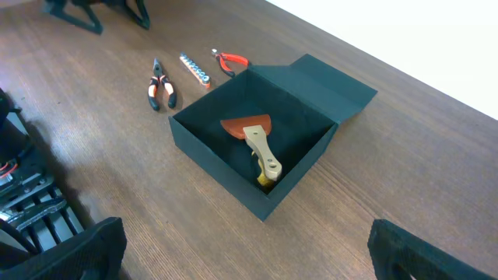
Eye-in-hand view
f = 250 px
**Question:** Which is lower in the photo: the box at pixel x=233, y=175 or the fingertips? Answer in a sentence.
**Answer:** The fingertips are lower in the photo.

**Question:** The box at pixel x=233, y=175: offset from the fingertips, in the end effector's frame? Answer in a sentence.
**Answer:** It's 2.0 cm left, 11.7 cm down and 22.2 cm forward.

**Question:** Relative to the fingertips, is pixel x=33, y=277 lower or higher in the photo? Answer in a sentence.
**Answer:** Pixel x=33, y=277 is lower in the photo.

